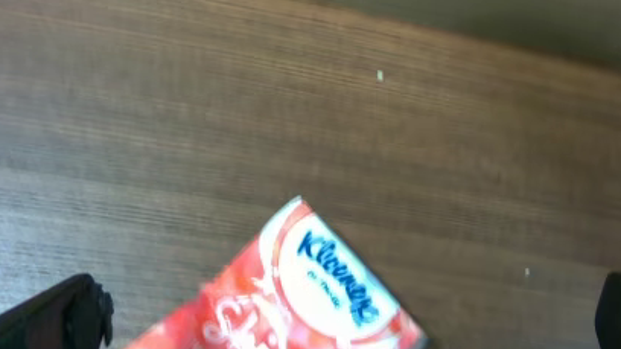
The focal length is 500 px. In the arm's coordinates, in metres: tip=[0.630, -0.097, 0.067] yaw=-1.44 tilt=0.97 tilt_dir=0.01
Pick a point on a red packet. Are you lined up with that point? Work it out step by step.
Red packet: pixel (296, 331)
Going straight down, the gripper lands at: (321, 327)
Error right in the picture ≈ -0.006 m
Error up in the picture ≈ -0.001 m
Picture right, in the arm's axes = (cos(yaw), sin(yaw)) = (cos(-1.44), sin(-1.44)) = (0.130, -0.991)
Picture up, in the arm's axes = (-sin(yaw), cos(yaw)) = (0.991, 0.130)
Move = error right × picture right + error up × picture up = -0.006 × (0.130, -0.991) + (-0.001) × (0.991, 0.130) = (-0.002, 0.006) m
Target = tip + move = (0.630, -0.097) + (-0.002, 0.006) = (0.628, -0.091) m
Length of the move = √((-0.002)² + 0.006²) = 0.006 m
Lined up (within 0.02 m)? 0.006 < 0.02, so yes
